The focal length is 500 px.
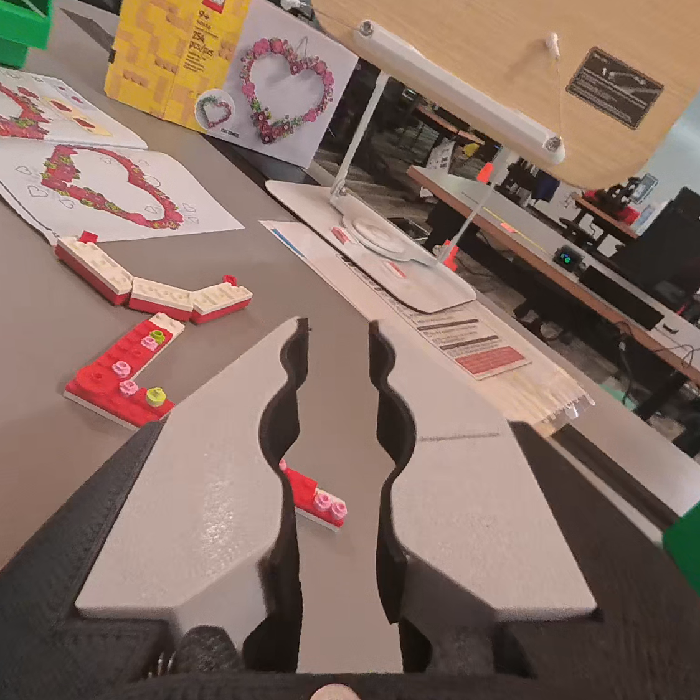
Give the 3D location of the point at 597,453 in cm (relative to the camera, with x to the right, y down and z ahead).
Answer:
(20.1, 8.5, 40.8)

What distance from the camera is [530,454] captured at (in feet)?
0.287

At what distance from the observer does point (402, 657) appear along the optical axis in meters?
0.184

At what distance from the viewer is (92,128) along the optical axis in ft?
1.388

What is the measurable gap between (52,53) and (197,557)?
0.640 m

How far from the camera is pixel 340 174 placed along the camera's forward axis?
1.818 feet

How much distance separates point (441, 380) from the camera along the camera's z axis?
107 mm

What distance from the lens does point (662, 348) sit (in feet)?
4.650

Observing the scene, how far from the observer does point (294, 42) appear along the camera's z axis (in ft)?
1.789

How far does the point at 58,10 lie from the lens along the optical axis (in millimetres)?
675

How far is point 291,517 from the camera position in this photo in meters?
0.075

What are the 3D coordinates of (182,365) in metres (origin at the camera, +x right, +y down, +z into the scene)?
(-0.085, 0.009, 0.253)

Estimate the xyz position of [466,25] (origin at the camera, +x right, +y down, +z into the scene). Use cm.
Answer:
(10.1, -28.0, 45.0)
